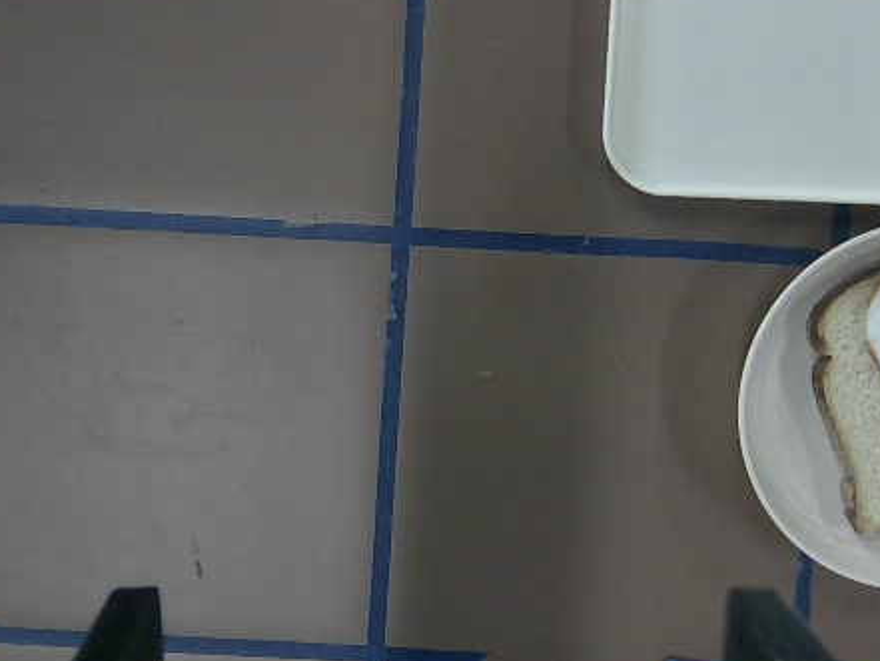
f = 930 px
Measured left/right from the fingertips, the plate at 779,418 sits 8.4 inches to the right.
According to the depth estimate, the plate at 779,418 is 20.0 inches from the camera.
